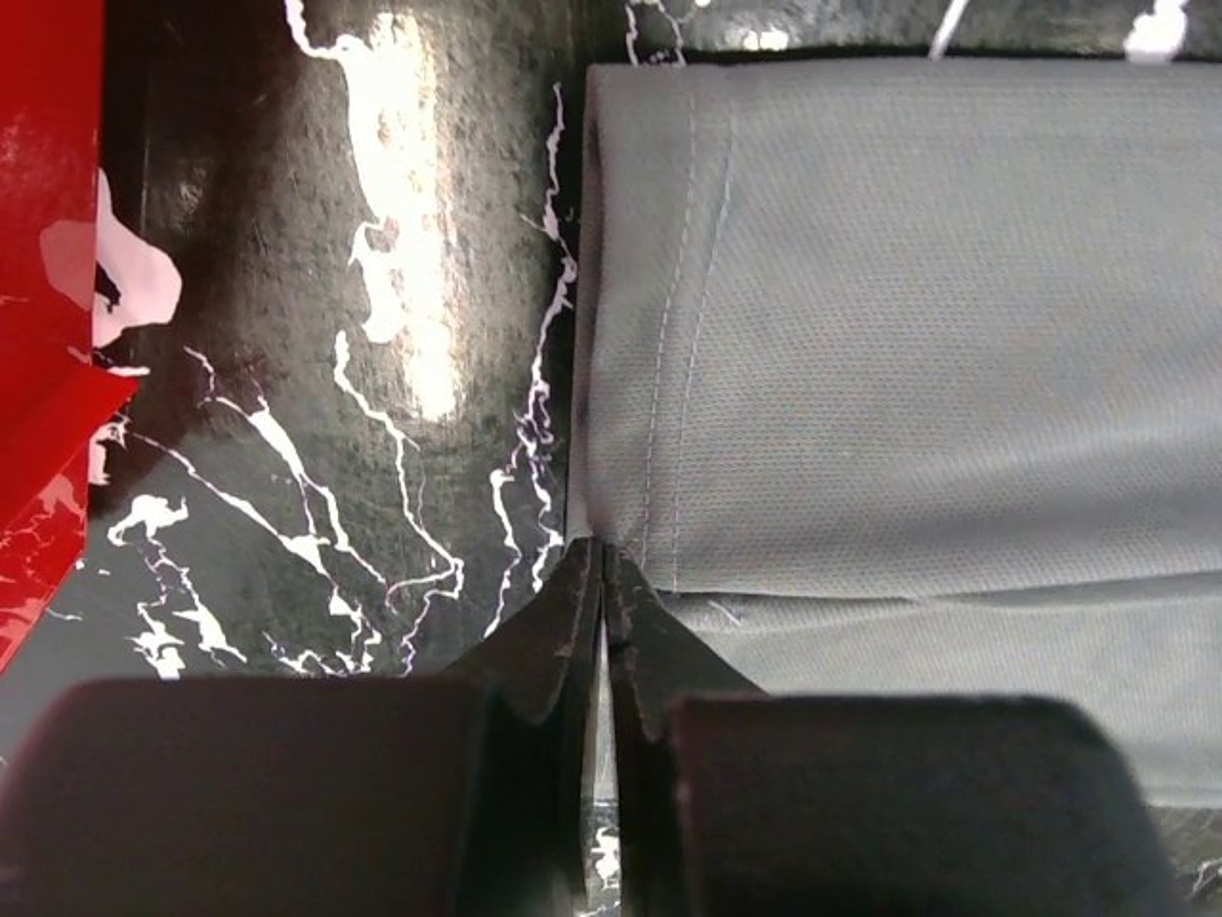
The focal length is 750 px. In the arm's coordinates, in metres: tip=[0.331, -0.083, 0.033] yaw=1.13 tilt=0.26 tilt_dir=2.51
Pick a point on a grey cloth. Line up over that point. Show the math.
Grey cloth: at (898, 415)
Spot straight below the gripper: (602, 528)
Error right in the picture: about 0.058 m
Error up in the picture: about 0.026 m
Picture right, in the arm's axes = (cos(yaw), sin(yaw)) = (cos(1.13), sin(1.13)) = (0.427, 0.904)
Picture up, in the arm's axes = (-sin(yaw), cos(yaw)) = (-0.904, 0.427)
Move = error right * picture right + error up * picture up = 0.058 * (0.427, 0.904) + 0.026 * (-0.904, 0.427) = (0.001, 0.064) m
Goal = tip + move = (0.331, -0.083) + (0.001, 0.064) = (0.332, -0.019) m
Distance to move = sqrt(0.001^2 + 0.064^2) = 0.064 m
Lined up before moving (within 0.02 m)? 0.064 >= 0.02, so no
